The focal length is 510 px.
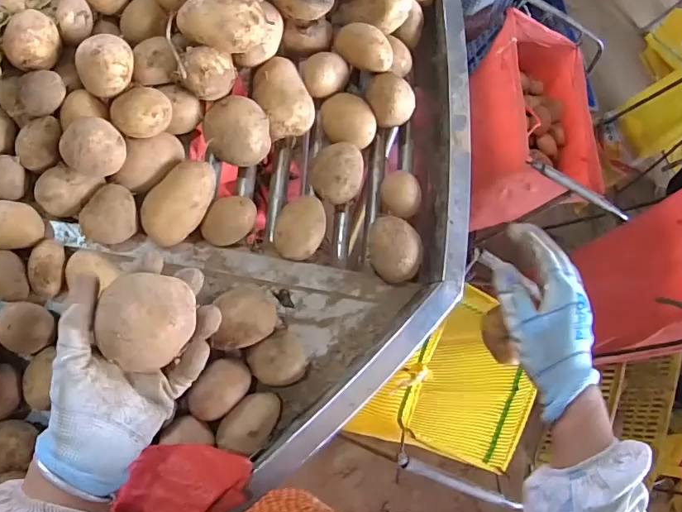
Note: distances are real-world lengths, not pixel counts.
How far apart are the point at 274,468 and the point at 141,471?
0.115m

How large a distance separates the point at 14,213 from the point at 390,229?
1.137 ft

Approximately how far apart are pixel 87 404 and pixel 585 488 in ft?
1.191

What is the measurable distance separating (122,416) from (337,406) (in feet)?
0.654

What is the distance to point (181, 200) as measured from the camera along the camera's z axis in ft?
1.365

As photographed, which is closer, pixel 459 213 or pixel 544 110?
pixel 459 213

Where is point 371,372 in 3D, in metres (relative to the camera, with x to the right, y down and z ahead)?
(0.030, 0.102, 0.448)

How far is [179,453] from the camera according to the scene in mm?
360

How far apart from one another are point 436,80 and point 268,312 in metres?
0.321

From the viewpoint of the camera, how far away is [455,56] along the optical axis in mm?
525

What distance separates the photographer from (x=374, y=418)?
0.735 metres

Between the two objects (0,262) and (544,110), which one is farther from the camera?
(544,110)

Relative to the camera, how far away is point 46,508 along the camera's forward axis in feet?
0.804

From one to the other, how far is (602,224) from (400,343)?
155.4 centimetres

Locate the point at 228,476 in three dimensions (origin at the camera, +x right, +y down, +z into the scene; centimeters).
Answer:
(-7.8, 17.1, 36.3)

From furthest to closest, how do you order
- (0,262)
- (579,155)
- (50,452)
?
1. (579,155)
2. (0,262)
3. (50,452)

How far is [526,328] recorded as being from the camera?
379mm

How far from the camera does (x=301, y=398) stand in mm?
461

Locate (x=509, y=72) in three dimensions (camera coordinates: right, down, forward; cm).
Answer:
(29.9, -29.0, 77.5)

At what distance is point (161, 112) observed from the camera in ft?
1.298

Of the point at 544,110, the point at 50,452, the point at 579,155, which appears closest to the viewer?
the point at 50,452

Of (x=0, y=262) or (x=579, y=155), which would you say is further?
(x=579, y=155)

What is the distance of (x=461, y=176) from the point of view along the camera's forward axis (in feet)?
1.650
